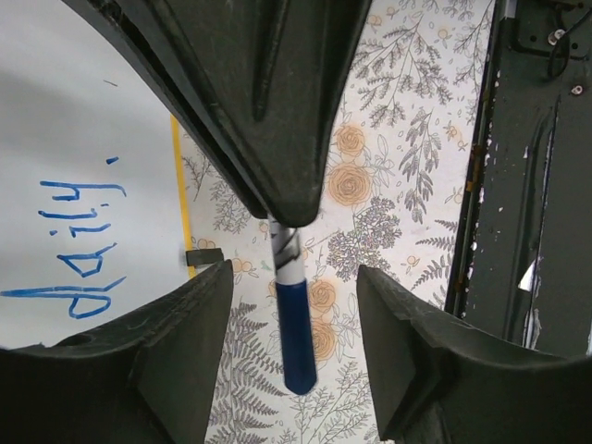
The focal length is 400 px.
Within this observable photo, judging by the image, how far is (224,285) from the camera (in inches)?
5.64

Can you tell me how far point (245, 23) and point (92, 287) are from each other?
23.9 centimetres

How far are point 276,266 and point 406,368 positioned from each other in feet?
0.193

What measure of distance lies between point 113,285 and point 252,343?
136mm

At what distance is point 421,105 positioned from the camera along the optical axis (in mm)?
378

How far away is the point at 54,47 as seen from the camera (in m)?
0.280

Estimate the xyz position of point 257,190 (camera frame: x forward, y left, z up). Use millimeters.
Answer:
(113, 11, 9)

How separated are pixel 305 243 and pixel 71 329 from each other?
197mm

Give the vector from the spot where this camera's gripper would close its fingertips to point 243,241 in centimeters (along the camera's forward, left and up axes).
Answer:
(21.9, 4.7, 0.2)

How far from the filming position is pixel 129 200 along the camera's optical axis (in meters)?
0.306

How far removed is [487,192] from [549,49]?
0.492ft

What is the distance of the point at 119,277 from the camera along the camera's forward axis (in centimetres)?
29.1

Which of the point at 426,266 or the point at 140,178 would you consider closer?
the point at 140,178

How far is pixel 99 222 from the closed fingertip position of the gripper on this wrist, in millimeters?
196

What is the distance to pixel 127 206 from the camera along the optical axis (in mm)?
304

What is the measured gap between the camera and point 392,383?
9.2 cm

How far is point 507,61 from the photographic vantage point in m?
0.380

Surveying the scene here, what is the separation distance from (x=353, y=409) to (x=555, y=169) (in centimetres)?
29.4

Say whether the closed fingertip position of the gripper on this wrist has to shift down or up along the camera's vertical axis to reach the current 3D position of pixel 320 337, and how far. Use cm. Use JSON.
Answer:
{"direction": "down", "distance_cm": 8.5}

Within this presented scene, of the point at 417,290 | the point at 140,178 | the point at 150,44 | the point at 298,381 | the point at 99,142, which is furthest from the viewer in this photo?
the point at 417,290

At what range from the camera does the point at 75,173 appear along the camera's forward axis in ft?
0.912

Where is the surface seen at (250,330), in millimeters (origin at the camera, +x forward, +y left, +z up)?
(363, 42, -99)

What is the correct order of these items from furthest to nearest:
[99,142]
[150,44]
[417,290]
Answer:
[417,290] > [99,142] > [150,44]

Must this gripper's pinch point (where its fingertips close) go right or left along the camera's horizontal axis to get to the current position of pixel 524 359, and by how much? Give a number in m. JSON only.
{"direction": "right", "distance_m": 0.042}

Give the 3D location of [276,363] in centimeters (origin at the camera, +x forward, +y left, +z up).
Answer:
(36.1, 1.8, -13.0)

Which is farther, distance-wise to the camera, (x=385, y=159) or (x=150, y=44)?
(x=385, y=159)

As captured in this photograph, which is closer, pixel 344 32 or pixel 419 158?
pixel 344 32
